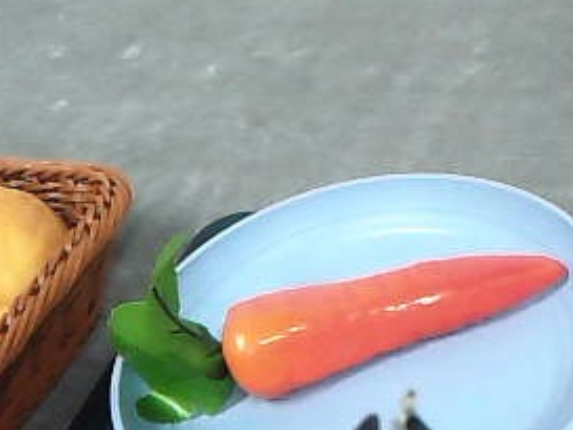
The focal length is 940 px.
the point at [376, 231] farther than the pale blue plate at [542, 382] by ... 3 inches.
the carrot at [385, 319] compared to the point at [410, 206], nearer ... The carrot at [385, 319].
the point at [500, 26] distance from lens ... 23 inches.
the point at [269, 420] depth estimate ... 15 inches.
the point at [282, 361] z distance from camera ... 14 inches.
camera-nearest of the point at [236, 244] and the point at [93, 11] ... The point at [236, 244].
